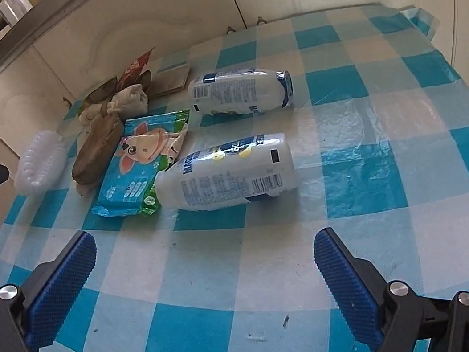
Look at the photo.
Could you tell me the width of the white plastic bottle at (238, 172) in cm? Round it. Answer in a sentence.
The width across the white plastic bottle at (238, 172) works out to 4 cm.
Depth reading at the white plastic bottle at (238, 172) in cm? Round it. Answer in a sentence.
Seen from the camera, the white plastic bottle at (238, 172) lies at a depth of 16 cm.
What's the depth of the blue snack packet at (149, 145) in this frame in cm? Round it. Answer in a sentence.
The blue snack packet at (149, 145) has a depth from the camera of 26 cm.
